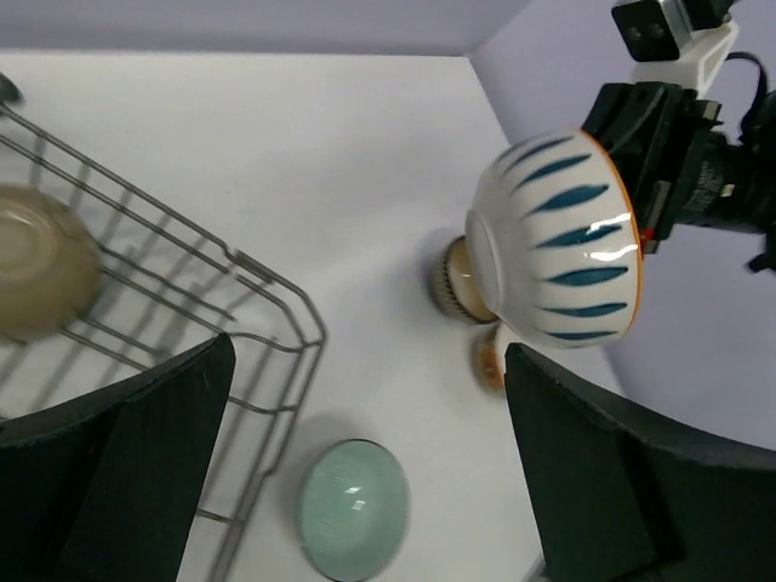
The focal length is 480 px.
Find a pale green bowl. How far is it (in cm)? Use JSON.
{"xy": [354, 496], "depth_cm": 44.2}
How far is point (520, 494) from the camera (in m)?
0.608
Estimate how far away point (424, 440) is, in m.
0.537
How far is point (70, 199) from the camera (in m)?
0.383
